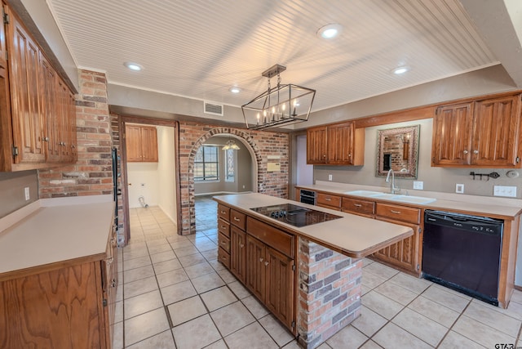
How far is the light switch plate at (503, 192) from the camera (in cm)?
241.8
